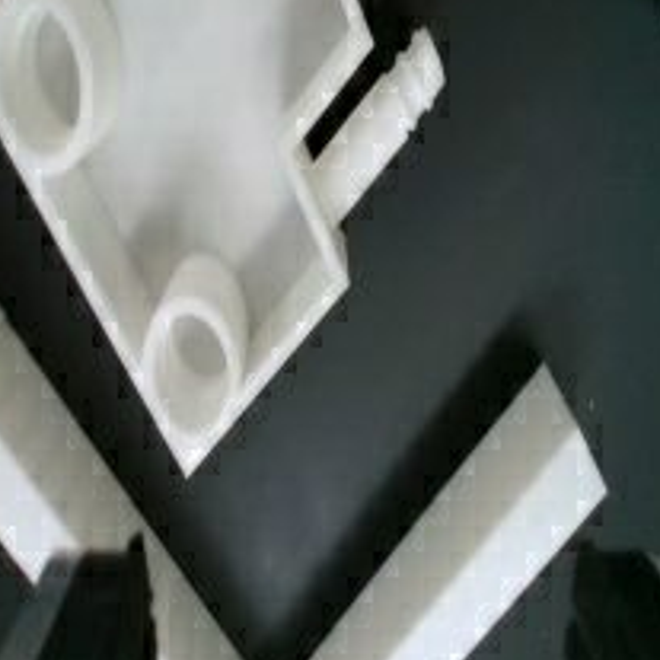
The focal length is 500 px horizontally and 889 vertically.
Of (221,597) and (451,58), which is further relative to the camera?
(221,597)

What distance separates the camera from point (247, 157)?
0.184 m

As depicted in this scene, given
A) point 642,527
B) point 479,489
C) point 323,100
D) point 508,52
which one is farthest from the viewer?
point 642,527

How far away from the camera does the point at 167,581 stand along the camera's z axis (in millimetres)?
217

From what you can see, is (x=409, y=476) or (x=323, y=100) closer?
(x=323, y=100)

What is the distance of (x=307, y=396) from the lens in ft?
0.687

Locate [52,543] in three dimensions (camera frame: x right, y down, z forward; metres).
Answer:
(-0.102, 0.044, 0.187)

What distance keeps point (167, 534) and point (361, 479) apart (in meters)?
0.087

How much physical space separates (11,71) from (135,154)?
40 mm

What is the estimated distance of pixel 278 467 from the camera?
21.7cm

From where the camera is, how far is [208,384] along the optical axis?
0.197 m

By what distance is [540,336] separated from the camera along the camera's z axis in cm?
20.5

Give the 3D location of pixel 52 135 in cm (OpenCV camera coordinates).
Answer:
(-9.3, -3.7, 16.8)

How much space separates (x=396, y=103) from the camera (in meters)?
0.164

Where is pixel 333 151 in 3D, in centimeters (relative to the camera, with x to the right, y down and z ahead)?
(0.1, -3.4, 17.0)

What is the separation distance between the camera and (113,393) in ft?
0.679

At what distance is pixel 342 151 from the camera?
169mm

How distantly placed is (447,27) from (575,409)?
0.347 ft

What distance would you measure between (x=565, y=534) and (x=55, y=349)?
20.2 cm

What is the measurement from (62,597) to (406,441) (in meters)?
0.159

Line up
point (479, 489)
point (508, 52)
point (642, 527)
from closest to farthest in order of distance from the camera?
1. point (508, 52)
2. point (479, 489)
3. point (642, 527)

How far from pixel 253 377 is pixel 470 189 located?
90 millimetres

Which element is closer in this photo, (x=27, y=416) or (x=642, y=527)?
(x=27, y=416)
